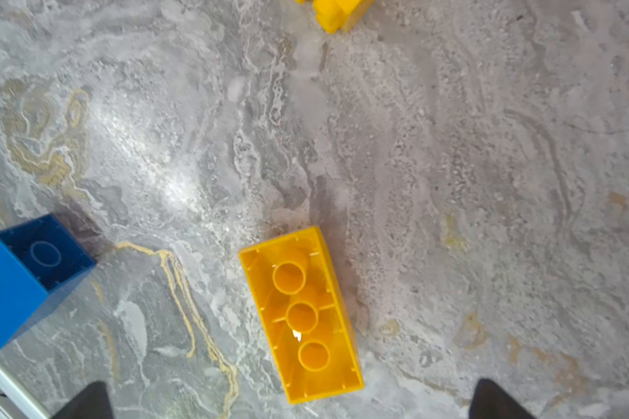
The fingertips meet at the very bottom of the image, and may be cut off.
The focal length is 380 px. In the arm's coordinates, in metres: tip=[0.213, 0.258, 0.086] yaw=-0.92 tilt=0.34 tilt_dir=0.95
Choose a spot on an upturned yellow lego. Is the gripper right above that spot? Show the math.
Upturned yellow lego: at (300, 319)
Where the gripper would land: (301, 304)
Gap right in the picture: about 0.000 m
Gap up in the picture: about -0.006 m
Picture right, in the arm's axes = (cos(yaw), sin(yaw)) = (cos(-0.92), sin(-0.92)) = (0.606, -0.796)
Picture up, in the arm's axes = (-sin(yaw), cos(yaw)) = (0.796, 0.606)
Move = gap right * picture right + gap up * picture up = 0.000 * (0.606, -0.796) + (-0.006) * (0.796, 0.606) = (-0.005, -0.004) m
Goal = tip + move = (0.213, 0.258) + (-0.005, -0.004) = (0.208, 0.254) m
Length of the move = sqrt((-0.005)^2 + (-0.004)^2) = 0.006 m
Lined up (within 0.02 m)? 0.006 < 0.02, so yes
